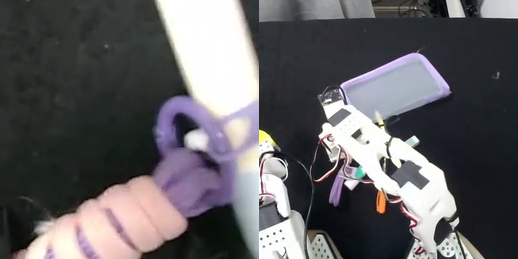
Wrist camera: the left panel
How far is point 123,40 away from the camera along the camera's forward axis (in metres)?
0.111

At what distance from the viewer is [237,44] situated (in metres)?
0.109

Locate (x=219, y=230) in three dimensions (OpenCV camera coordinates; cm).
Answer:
(2.1, 2.4, 12.3)

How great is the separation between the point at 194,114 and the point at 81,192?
0.034 meters

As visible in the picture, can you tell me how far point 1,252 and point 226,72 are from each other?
0.217 feet

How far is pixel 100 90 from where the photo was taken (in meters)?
0.115

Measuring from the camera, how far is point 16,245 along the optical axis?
0.422ft

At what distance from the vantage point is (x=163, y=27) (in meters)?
0.112

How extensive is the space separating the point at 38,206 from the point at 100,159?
0.067ft

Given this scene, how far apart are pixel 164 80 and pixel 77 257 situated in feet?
0.149

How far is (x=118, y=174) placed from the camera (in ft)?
0.409

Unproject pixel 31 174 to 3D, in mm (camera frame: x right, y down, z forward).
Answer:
(-24, 11, 121)

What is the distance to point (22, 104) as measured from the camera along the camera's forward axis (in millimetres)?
114

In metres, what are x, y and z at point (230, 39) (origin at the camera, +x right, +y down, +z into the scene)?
(0.021, -0.018, 0.109)

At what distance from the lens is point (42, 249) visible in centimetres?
11.8

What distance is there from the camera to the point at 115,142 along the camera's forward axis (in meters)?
0.121

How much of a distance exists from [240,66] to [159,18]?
2.0cm
